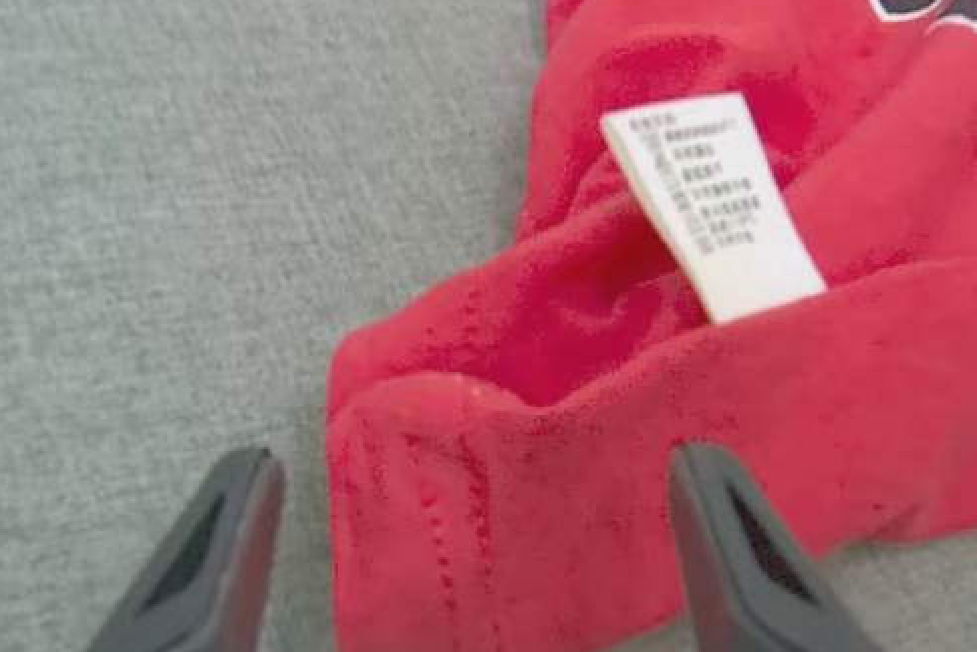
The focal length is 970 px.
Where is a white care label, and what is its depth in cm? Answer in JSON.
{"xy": [686, 144], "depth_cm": 13.2}
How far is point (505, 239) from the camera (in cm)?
16.0
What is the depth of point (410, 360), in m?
0.124
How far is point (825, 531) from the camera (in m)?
0.137
